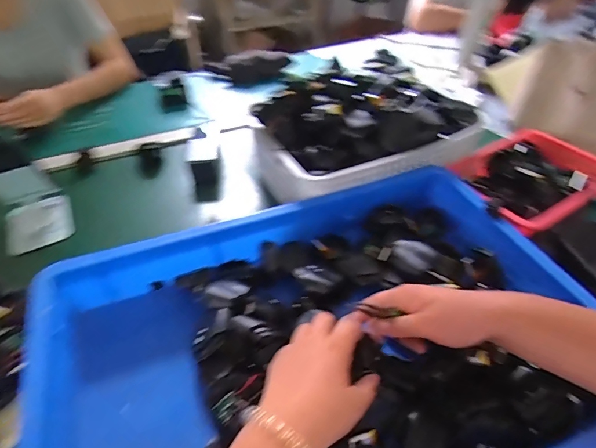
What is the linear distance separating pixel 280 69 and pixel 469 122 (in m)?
0.59

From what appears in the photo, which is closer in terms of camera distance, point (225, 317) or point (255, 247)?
point (225, 317)

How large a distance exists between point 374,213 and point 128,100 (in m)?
0.67

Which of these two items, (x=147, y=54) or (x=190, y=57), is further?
(x=190, y=57)

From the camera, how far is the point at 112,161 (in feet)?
2.44

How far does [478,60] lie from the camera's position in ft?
3.59

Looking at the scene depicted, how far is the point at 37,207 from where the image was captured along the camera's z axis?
0.63 m

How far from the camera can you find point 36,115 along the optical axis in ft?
2.51

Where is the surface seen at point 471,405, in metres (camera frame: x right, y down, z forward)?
(0.165, 0.172, 0.362)

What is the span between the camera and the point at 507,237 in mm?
481

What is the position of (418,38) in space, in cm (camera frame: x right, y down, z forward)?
(35.8, -55.3, 113.2)

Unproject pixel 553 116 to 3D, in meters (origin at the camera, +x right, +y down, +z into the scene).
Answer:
(0.541, -0.226, 0.805)

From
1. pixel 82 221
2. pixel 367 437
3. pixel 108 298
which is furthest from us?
pixel 82 221

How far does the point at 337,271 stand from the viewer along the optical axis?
1.621ft

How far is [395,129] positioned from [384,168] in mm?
62

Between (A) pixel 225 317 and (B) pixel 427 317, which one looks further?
(A) pixel 225 317

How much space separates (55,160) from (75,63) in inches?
18.42

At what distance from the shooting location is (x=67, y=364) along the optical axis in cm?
39.3

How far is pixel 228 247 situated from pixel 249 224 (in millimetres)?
45

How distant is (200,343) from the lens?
1.363ft

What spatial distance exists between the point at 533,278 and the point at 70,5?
3.710 ft

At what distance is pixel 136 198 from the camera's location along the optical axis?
78.5cm

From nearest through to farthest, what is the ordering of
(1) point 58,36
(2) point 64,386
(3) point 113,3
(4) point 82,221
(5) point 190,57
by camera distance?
(2) point 64,386 → (4) point 82,221 → (1) point 58,36 → (3) point 113,3 → (5) point 190,57
